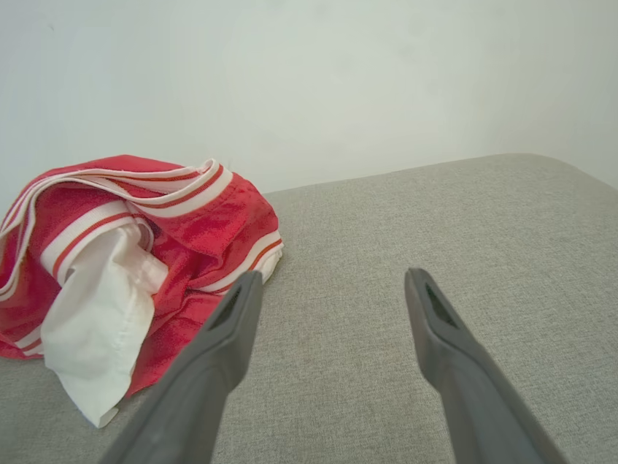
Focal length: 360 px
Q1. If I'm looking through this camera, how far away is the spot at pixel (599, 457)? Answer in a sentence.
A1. The camera sees the spot at pixel (599, 457) at a depth of 15.0 centimeters.

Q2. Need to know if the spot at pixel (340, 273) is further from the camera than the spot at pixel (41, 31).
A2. no

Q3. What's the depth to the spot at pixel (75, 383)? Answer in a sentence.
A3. The spot at pixel (75, 383) appears at a camera distance of 23.2 centimeters.

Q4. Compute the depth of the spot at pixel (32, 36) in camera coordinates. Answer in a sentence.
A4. The distance between the lens and the spot at pixel (32, 36) is 56.9 centimeters.

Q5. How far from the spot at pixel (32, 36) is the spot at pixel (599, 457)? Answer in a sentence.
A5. The direct distance between the spot at pixel (599, 457) and the spot at pixel (32, 36) works out to 79.1 centimeters.

